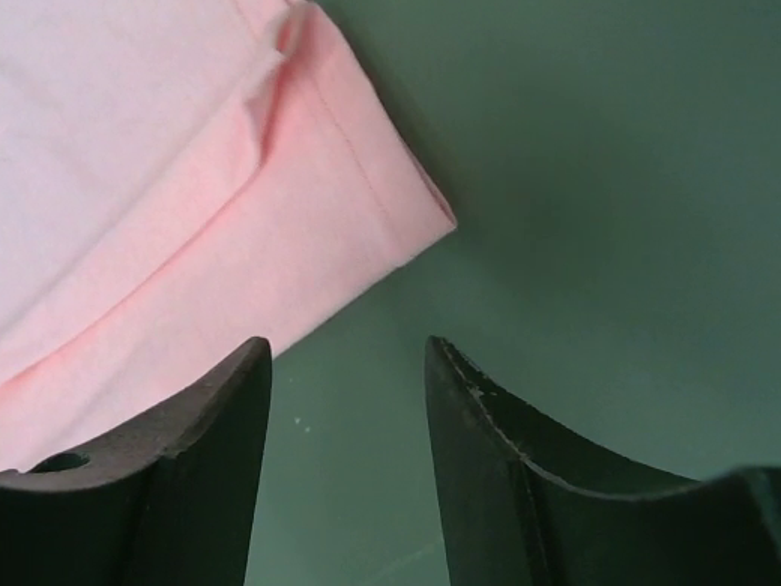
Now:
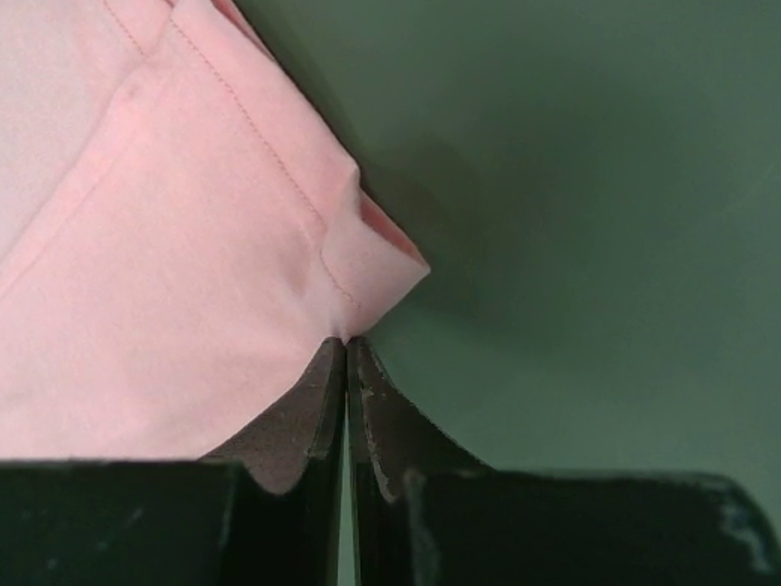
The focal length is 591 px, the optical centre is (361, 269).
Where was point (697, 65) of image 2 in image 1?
out of view
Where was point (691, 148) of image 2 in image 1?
out of view
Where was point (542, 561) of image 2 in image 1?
on the gripper
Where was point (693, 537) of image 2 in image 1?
on the gripper
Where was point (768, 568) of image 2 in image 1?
on the gripper
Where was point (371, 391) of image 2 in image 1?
on the gripper
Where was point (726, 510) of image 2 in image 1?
on the gripper
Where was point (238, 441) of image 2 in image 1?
on the gripper
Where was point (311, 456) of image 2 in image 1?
on the gripper
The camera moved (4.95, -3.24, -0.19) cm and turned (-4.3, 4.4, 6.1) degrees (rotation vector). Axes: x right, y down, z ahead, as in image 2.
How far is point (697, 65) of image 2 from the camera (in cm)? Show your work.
In image 1: out of view, so can't triangulate
Depth ≈ 12.4 cm
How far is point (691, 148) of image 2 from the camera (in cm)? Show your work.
In image 1: out of view, so can't triangulate
Depth ≈ 12.7 cm
